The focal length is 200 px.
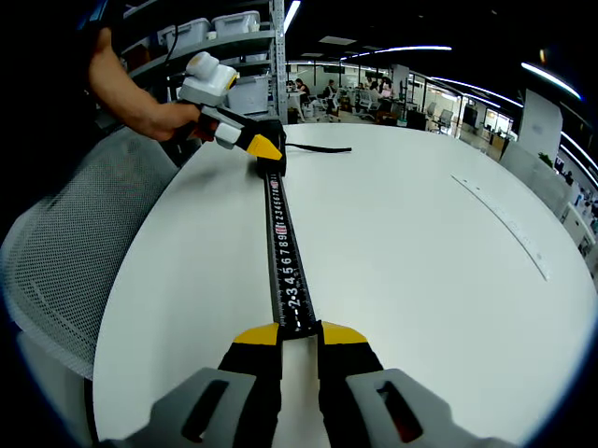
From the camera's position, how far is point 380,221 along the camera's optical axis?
0.699ft

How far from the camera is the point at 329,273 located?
163 mm

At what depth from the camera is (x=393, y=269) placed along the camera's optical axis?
0.164m

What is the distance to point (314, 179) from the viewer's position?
28.9cm

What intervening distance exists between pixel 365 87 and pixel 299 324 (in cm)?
612.5

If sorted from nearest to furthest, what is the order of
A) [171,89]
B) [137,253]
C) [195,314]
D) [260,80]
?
1. [195,314]
2. [137,253]
3. [260,80]
4. [171,89]

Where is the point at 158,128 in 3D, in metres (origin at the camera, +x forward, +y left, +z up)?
(0.199, 0.207, 0.148)

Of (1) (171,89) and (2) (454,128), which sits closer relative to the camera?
(1) (171,89)

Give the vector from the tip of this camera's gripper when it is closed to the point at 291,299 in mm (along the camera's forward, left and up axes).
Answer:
(7, 11, 14)

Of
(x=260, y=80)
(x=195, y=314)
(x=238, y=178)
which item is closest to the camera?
(x=195, y=314)

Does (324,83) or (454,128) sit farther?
(324,83)

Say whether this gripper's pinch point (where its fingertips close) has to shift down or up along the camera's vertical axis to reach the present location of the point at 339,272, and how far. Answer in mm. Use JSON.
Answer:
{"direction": "up", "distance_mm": 27}

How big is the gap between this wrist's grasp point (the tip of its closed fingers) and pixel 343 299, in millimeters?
35

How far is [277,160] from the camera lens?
0.276 metres

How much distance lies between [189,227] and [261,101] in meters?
1.184

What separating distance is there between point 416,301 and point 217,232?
20.9 cm

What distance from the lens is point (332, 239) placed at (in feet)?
0.636

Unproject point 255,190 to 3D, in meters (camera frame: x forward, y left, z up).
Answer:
(0.270, 0.066, 0.057)

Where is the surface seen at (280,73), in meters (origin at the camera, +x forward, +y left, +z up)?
(0.804, 0.115, 0.844)

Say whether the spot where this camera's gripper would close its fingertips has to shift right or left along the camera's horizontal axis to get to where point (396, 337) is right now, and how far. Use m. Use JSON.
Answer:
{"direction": "right", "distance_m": 0.065}

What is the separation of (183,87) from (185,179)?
0.181 meters

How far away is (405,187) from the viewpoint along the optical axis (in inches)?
10.82

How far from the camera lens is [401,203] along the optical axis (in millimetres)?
242

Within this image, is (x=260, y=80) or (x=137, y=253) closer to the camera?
(x=137, y=253)

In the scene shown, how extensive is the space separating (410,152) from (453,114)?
575.2cm

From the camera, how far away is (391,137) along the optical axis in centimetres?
51.4

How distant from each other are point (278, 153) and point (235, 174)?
0.314ft
